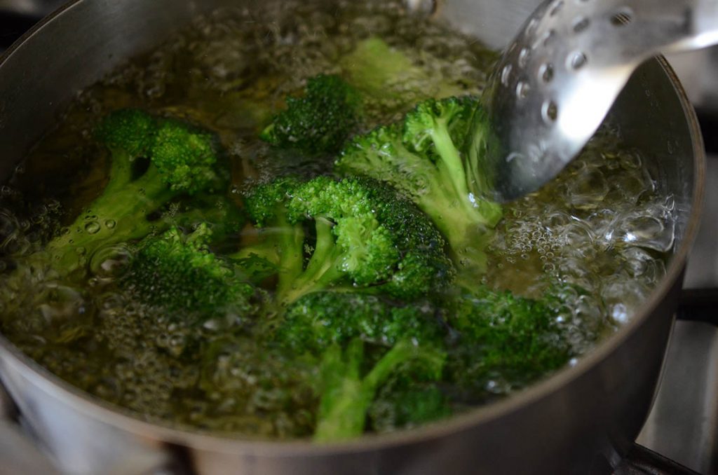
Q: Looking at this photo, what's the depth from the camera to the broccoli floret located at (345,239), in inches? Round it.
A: 13 inches
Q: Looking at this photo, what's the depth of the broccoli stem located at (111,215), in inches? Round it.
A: 14 inches
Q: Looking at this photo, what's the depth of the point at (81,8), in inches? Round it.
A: 14 inches
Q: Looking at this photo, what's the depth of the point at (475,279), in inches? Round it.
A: 13 inches
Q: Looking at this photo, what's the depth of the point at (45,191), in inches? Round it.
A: 14 inches
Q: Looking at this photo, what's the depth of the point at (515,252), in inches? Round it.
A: 13 inches
